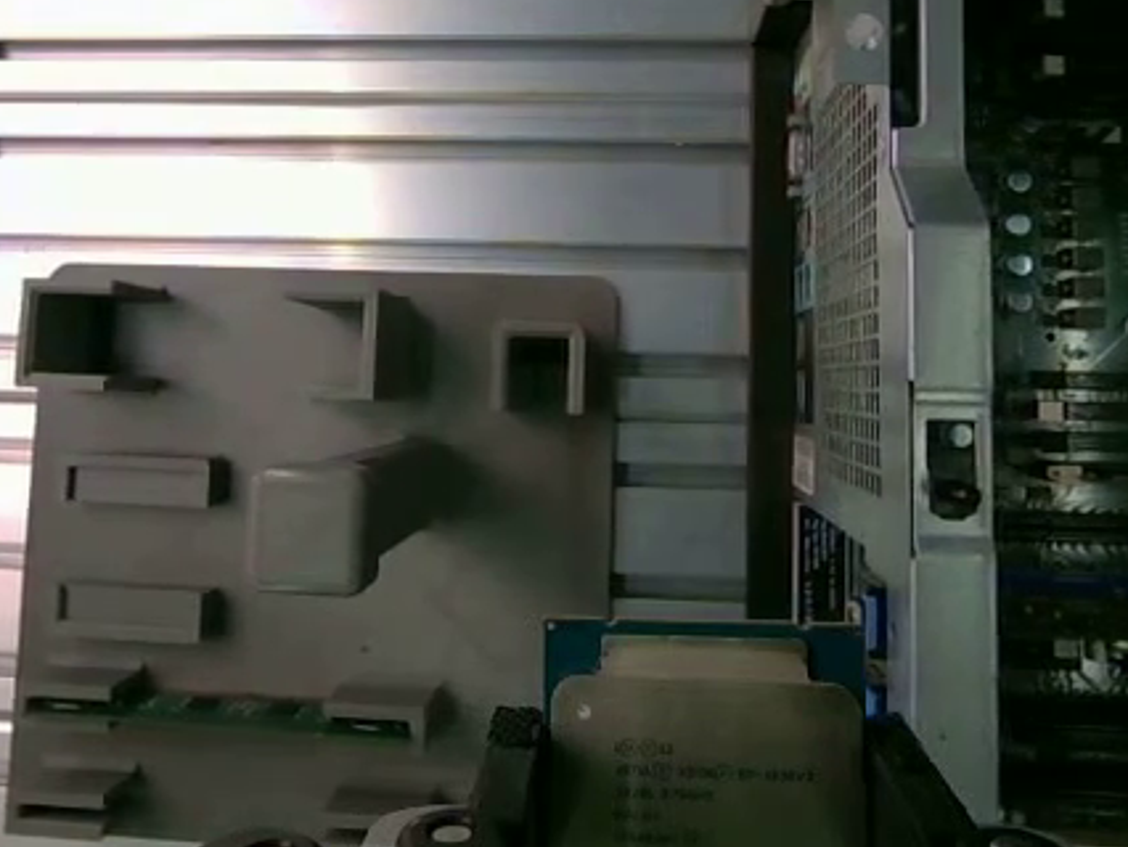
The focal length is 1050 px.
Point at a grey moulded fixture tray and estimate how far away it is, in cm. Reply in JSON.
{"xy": [321, 490], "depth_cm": 24.1}
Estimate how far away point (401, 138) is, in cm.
39.8
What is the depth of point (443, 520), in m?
0.375
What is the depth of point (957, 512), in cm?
20.7
